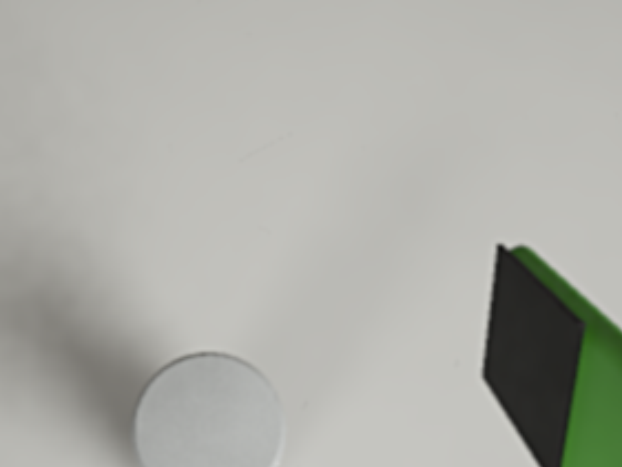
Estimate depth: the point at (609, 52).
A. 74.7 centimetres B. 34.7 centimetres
B
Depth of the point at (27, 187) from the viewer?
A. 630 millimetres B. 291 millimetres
B
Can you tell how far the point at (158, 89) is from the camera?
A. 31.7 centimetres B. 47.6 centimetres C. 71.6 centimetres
A
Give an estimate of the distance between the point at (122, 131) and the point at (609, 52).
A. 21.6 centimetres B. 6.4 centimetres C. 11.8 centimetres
A
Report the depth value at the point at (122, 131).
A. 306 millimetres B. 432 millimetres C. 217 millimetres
A
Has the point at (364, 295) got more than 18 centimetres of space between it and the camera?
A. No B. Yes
B
